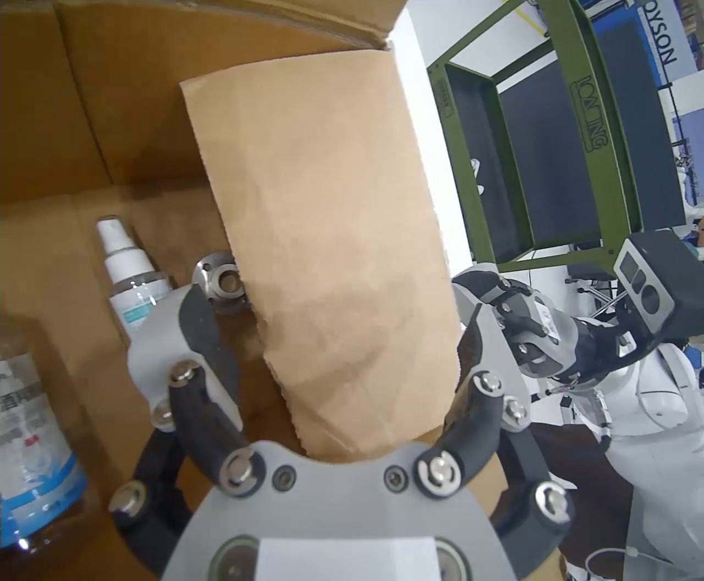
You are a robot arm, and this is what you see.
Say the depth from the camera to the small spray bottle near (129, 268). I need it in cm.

It's roughly 17.4 centimetres from the lens.

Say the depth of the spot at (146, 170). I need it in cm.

It's roughly 19.1 centimetres from the lens.

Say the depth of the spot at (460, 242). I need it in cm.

It's roughly 46.3 centimetres from the lens.

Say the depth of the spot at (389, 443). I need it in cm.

It's roughly 15.7 centimetres from the lens.

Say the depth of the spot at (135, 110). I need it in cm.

It's roughly 13.3 centimetres from the lens.

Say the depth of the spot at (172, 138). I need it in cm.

It's roughly 16.6 centimetres from the lens.

